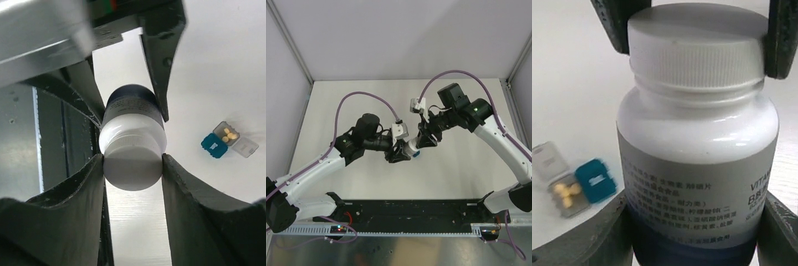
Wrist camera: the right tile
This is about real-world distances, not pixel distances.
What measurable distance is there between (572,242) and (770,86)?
0.34 m

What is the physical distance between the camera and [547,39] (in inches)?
16.17

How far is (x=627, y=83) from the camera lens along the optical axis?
0.39m

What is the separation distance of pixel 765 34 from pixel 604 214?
0.251 feet

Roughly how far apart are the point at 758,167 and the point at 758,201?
0.01 m

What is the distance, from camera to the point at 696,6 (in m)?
0.10

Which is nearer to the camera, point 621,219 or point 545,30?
point 621,219

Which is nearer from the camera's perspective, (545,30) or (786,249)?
(786,249)

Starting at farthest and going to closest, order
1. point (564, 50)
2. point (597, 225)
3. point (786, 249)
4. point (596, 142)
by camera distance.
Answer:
point (564, 50), point (596, 142), point (597, 225), point (786, 249)

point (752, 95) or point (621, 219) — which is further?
point (621, 219)

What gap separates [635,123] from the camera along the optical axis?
0.314ft

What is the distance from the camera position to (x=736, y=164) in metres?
0.09

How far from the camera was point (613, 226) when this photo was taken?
0.11m

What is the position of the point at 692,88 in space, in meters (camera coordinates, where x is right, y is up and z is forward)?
(0.007, 0.011, 0.083)

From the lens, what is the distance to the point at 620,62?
400 millimetres

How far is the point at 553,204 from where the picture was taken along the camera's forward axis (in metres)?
0.35

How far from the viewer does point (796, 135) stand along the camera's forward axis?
37.0 centimetres

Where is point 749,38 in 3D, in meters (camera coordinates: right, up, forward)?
(0.020, 0.023, 0.082)

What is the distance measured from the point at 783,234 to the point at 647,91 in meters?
0.05

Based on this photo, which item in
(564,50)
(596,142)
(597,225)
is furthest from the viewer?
(564,50)

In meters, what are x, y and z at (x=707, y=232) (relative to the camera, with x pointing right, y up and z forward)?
(0.013, -0.031, 0.102)

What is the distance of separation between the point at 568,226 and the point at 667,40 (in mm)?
298

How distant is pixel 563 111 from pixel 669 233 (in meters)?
0.30
